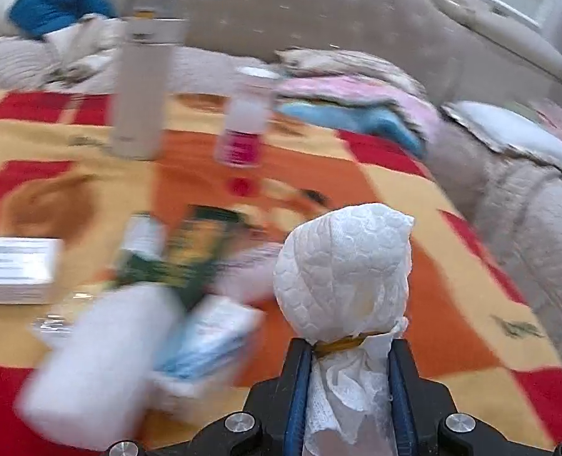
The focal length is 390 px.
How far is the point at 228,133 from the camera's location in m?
0.41

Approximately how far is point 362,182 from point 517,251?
82.2cm

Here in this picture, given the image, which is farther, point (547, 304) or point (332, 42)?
point (332, 42)

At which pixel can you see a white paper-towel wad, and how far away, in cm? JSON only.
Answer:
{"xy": [344, 283], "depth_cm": 10.6}

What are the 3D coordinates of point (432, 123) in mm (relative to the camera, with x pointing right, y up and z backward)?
(448, 326, -1080)

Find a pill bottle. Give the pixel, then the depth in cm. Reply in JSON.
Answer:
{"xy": [244, 133], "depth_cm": 40.8}

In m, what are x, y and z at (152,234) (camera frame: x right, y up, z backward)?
(-0.092, -0.003, -0.266)

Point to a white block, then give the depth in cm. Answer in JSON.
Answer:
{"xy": [97, 370], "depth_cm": 14.3}

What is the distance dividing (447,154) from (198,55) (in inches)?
37.09

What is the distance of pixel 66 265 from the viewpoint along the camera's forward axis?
0.830 feet

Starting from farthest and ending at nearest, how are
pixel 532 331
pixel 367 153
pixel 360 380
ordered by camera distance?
pixel 367 153, pixel 532 331, pixel 360 380

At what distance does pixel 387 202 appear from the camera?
439 millimetres

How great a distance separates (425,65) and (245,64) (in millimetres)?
805

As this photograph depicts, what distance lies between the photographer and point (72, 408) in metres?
0.13

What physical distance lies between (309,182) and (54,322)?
0.31m

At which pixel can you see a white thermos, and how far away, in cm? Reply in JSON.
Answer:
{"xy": [144, 83], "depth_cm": 35.1}

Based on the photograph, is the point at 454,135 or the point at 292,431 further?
the point at 454,135

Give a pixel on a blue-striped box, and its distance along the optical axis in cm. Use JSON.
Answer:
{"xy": [210, 339], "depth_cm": 19.9}

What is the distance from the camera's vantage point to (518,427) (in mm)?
201

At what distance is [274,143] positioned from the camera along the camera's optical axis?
0.50 meters

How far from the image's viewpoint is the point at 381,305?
10.8 cm

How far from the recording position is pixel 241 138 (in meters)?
0.41
